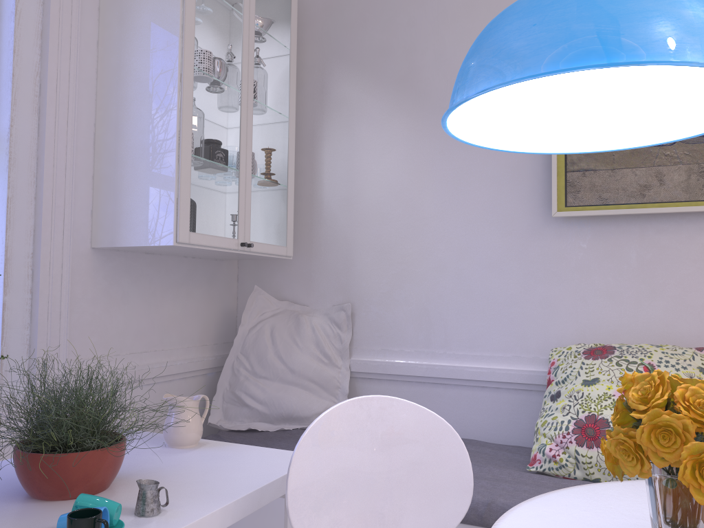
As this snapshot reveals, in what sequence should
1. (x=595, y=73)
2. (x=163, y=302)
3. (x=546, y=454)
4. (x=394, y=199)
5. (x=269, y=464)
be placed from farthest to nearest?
(x=394, y=199)
(x=163, y=302)
(x=546, y=454)
(x=269, y=464)
(x=595, y=73)

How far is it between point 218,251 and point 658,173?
67.2 inches

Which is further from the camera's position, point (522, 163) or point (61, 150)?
point (522, 163)

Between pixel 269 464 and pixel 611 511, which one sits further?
pixel 269 464

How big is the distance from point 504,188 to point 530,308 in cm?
52

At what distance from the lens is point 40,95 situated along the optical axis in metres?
2.10

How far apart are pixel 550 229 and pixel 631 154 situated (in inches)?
16.3

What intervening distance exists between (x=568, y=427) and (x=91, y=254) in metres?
1.79

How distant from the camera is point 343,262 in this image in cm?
287

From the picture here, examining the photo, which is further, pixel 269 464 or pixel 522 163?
pixel 522 163

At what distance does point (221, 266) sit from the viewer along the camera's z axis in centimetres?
298

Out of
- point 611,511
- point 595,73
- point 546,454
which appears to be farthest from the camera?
point 546,454

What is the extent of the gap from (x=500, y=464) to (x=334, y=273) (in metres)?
1.16

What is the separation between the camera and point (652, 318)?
233 cm

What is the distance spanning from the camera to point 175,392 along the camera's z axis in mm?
2674

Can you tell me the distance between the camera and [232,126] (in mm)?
2407

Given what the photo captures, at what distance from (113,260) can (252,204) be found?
588mm

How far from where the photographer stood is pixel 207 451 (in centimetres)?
175

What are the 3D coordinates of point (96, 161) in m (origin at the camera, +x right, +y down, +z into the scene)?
(-0.95, -0.38, 2.26)

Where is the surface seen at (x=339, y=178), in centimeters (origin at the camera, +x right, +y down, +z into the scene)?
(-6, -41, 291)

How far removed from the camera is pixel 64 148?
2146 mm

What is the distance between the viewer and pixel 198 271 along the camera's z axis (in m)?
2.82

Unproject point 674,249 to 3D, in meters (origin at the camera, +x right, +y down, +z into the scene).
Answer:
(1.23, -0.05, 2.31)
